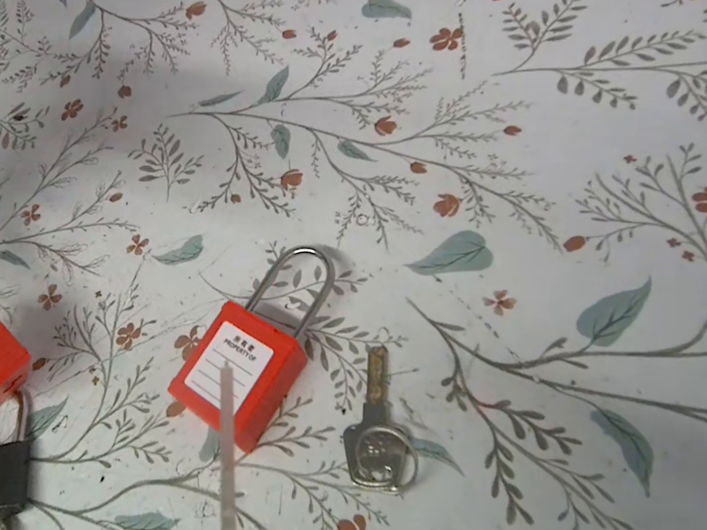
What's the range from the camera to point (82, 457)?
Answer: 9.9 inches
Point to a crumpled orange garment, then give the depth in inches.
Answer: not in this picture
Which is the more distant of point (695, 111) and point (643, 323)?
Answer: point (695, 111)
Give a pixel on a key, and its distance along the optical axis in inches.
Answer: (374, 452), 9.1 inches
